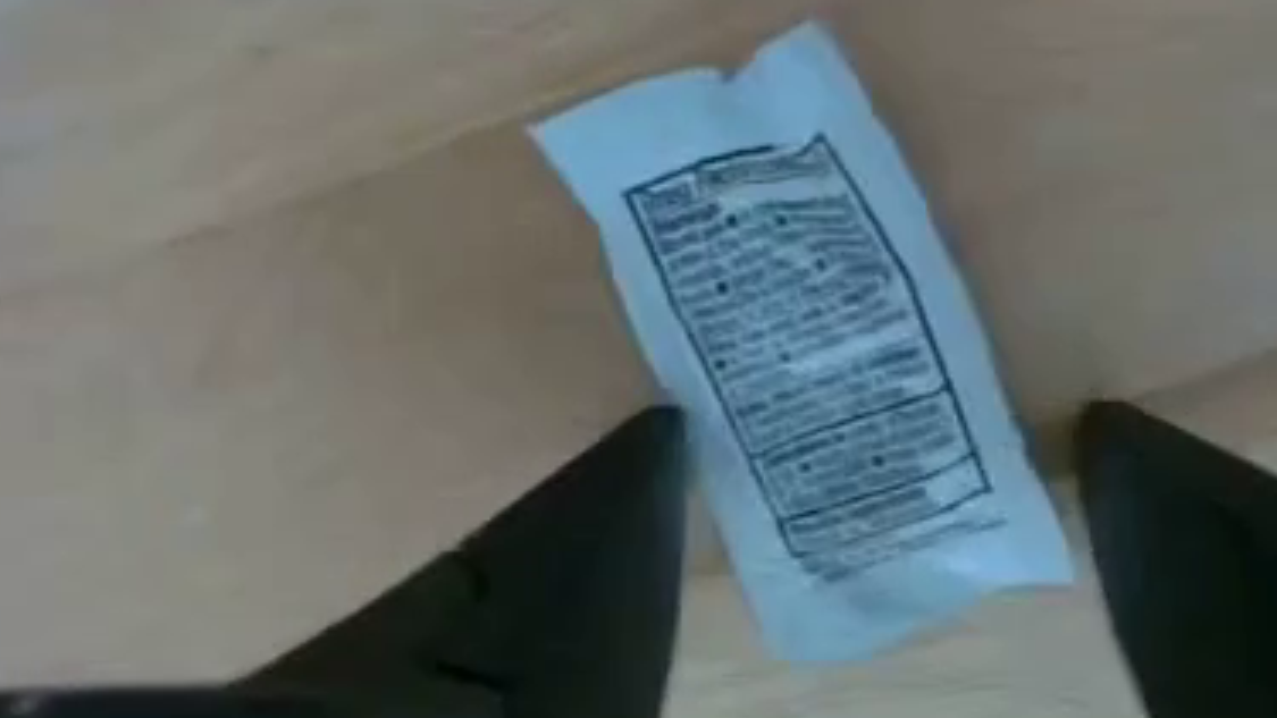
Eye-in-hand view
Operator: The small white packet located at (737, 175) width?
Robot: 1.1 inches
